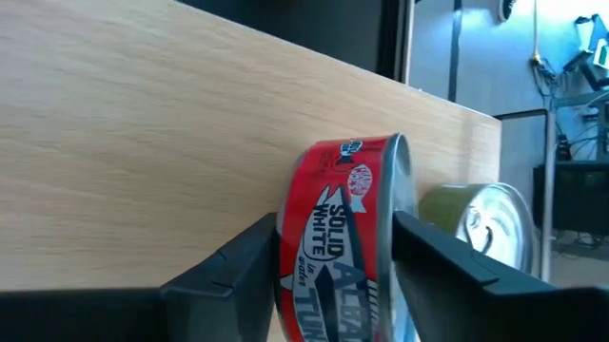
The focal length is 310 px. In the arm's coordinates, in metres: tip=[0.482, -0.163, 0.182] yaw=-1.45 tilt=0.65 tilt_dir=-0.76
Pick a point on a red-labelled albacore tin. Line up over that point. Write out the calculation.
Red-labelled albacore tin: at (344, 237)
Where the gripper would land: (288, 213)
Error right in the picture ≈ -0.016 m (measured in the arm's xy plane; from this camera angle, the point appears right of the landing spot)
Error up in the picture ≈ 0.000 m
Picture right, in the arm's axes = (cos(yaw), sin(yaw)) = (cos(-1.45), sin(-1.45)) = (0.121, -0.993)
Picture up, in the arm's axes = (-sin(yaw), cos(yaw)) = (0.993, 0.121)
Move = error right × picture right + error up × picture up = -0.016 × (0.121, -0.993) + 0.000 × (0.993, 0.121) = (-0.002, 0.016) m
Target = tip + move = (0.482, -0.163) + (-0.002, 0.016) = (0.480, -0.147) m
Distance to move = √((-0.002)² + 0.016²) = 0.016 m
Lined up to begin with (within 0.02 m)? 0.016 < 0.02, so yes
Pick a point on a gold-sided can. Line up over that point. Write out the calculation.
Gold-sided can: at (476, 223)
Where the gripper would land: (288, 213)
Error right in the picture ≈ 0.101 m
Error up in the picture ≈ -0.008 m
Picture right, in the arm's axes = (cos(yaw), sin(yaw)) = (cos(-1.45), sin(-1.45)) = (0.121, -0.993)
Picture up, in the arm's axes = (-sin(yaw), cos(yaw)) = (0.993, 0.121)
Move = error right × picture right + error up × picture up = 0.101 × (0.121, -0.993) + (-0.008) × (0.993, 0.121) = (0.004, -0.101) m
Target = tip + move = (0.482, -0.163) + (0.004, -0.101) = (0.486, -0.264) m
Distance to move = √(0.004² + (-0.101)²) = 0.101 m
Lined up to begin with (within 0.02 m)? 0.101 ≥ 0.02, so no
